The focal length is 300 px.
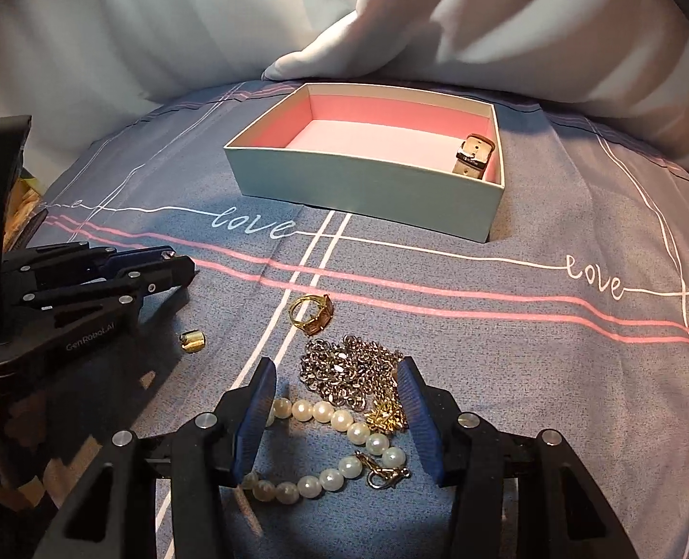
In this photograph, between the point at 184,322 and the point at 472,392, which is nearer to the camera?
the point at 472,392

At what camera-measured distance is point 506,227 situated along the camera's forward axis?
185mm

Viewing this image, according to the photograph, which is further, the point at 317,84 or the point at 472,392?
the point at 317,84

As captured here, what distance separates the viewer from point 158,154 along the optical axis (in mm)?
331

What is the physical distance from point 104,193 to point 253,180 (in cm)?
27.0

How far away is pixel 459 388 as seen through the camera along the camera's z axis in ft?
0.406

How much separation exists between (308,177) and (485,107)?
18.8 centimetres

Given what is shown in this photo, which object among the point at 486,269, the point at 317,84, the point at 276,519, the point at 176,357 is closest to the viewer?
the point at 276,519

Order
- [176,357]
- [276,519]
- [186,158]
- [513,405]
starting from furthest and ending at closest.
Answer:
1. [186,158]
2. [176,357]
3. [513,405]
4. [276,519]

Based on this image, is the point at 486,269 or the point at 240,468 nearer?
the point at 240,468

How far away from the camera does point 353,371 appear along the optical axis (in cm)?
13.6

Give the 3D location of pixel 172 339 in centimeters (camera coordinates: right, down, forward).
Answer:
(-10.1, 3.5, 15.2)

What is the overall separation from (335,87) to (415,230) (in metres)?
0.192

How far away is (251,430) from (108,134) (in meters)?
0.803

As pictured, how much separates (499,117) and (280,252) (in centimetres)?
30.6

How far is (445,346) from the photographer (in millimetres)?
140

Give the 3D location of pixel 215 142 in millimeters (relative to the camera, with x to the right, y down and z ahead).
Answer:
(-155, -169, 311)

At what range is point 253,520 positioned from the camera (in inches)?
3.47

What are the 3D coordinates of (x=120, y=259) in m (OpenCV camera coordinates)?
(-0.138, -0.013, 0.146)

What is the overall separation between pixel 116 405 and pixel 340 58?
42.3 cm

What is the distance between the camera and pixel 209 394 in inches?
5.08

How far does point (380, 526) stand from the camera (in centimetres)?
8.6

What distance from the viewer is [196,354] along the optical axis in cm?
14.5
